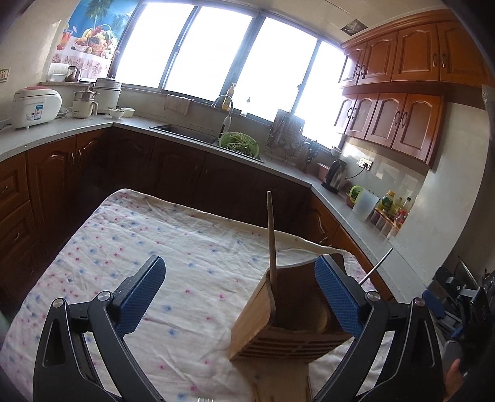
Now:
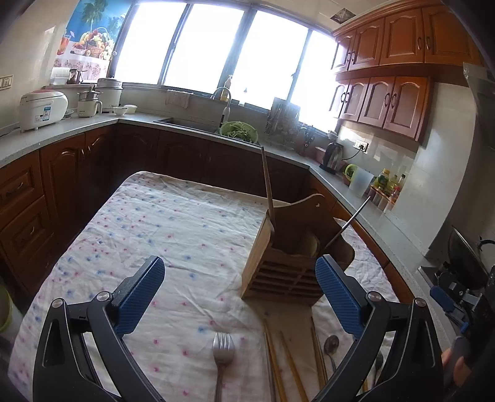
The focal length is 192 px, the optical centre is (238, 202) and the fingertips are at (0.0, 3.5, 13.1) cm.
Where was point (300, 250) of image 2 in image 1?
[303, 310]
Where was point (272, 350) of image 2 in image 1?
out of view
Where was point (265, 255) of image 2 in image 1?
[262, 333]
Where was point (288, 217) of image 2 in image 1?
[291, 277]
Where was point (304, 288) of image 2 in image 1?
[303, 354]
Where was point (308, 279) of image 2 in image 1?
[310, 347]
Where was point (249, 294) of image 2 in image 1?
[238, 358]
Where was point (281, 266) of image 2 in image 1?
[280, 340]
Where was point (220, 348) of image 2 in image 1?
out of view
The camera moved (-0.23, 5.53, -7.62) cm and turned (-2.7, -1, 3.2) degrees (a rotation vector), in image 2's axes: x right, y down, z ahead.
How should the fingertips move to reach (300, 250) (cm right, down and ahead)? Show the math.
Match in image 1: (303, 310)
Lens distortion: too large to triangulate
Depth by eye: about 28.2 cm
Right of the camera: about 9.8 cm
Down from the camera: about 7.4 cm
From the fingertips = (right, down, depth) - fingertips = (9.8, 7.4, 28.2) - (0.0, 3.5, 13.1) = (9.8, 3.9, 15.1) cm
If I closed now, would that point be between the fingertips? no
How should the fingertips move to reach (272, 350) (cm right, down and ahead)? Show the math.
Match in image 1: out of view, so can't triangulate
Depth by eye: about 21.1 cm
Right of the camera: about 4.9 cm
Down from the camera: about 21.3 cm
From the fingertips = (right, down, depth) - fingertips = (4.9, 21.3, 21.1) - (0.0, 3.5, 13.1) = (4.9, 17.8, 8.0) cm
If I closed now, would that point be between the fingertips? no
